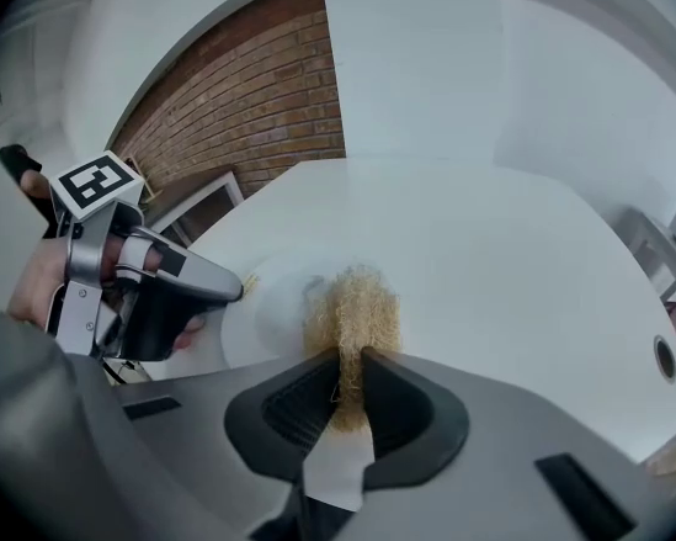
The camera is separated from the spot at <320, 365> by 0.086 m.
The range from the camera to the straw-coloured scrubber near <352, 303> is 0.111 m.
The distance from the camera to the spot at <441, 245> is 0.192 m.
